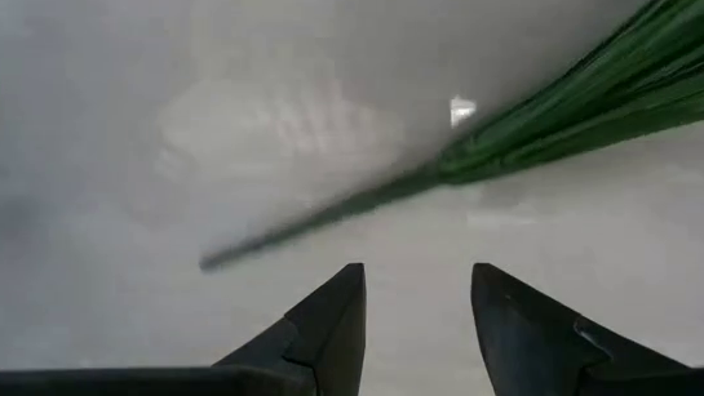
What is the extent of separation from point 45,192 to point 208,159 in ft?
0.313

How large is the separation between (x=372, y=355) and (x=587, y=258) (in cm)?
10.3

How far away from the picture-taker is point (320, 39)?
4.84 inches

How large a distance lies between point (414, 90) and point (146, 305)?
0.595 feet

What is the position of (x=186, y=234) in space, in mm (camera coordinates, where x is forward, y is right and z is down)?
(184, -71, 16)

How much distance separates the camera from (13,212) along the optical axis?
21.3 centimetres

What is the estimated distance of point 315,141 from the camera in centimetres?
14.1

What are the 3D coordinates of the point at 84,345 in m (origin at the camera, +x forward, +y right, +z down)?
(0.263, -0.163, 0.090)

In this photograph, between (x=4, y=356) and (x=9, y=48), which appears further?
(x=4, y=356)

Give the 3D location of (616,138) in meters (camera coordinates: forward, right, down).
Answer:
(0.110, 0.073, -0.016)

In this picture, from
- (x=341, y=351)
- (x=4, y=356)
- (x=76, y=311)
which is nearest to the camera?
(x=341, y=351)

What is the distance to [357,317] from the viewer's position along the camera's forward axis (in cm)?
8.6

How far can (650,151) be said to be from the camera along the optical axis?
0.359 feet

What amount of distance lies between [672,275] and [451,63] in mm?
97

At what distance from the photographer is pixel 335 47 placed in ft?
0.403

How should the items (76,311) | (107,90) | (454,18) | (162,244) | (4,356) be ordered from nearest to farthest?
(454,18)
(107,90)
(162,244)
(76,311)
(4,356)

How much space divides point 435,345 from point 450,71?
113mm

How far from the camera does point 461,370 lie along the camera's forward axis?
17.6 centimetres

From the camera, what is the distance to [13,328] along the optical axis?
277mm

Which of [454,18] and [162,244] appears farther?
[162,244]

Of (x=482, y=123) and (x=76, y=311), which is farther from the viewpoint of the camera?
(x=76, y=311)

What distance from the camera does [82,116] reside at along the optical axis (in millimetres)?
167
